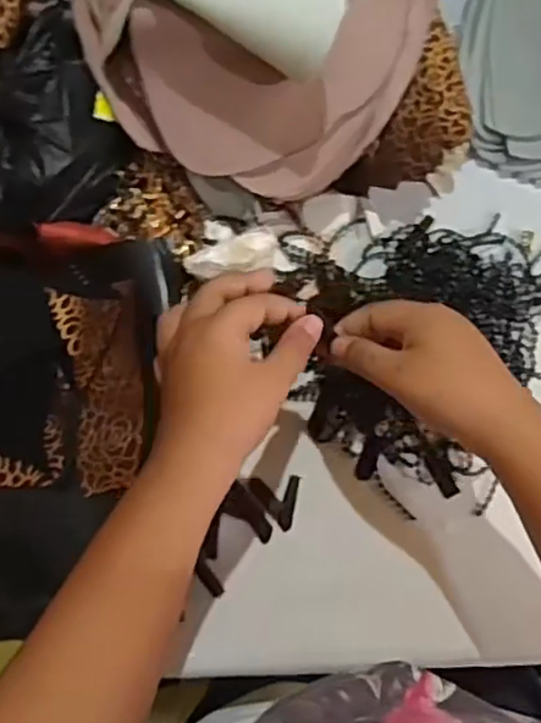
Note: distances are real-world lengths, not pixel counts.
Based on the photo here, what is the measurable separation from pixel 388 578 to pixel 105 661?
206 mm

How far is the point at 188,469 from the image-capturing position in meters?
0.35

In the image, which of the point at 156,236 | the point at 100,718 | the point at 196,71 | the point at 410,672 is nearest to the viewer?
the point at 100,718

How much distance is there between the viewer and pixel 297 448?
0.49 metres

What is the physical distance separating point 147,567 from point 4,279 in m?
0.26

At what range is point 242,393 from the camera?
0.36 m

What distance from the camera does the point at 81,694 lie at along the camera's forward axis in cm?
31.7

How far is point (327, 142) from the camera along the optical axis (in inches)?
18.52

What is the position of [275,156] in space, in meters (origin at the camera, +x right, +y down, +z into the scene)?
(0.004, -0.132, 0.474)

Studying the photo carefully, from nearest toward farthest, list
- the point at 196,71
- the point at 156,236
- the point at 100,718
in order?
the point at 100,718, the point at 196,71, the point at 156,236

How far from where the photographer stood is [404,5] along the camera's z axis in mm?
464

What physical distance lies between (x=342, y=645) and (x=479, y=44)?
44.1cm

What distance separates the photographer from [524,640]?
0.45 m

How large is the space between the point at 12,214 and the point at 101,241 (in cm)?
5.9

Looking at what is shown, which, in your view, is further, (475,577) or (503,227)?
(503,227)

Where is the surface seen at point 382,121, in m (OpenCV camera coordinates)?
(0.075, -0.159, 0.483)

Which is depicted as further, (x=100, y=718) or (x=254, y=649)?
(x=254, y=649)

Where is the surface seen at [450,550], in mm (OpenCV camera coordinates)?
(117, 122, 468)

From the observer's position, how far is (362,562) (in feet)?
1.55

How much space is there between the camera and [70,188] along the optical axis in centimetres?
48.8

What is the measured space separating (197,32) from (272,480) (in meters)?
0.28

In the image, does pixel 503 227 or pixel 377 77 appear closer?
pixel 377 77

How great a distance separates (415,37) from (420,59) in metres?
0.02
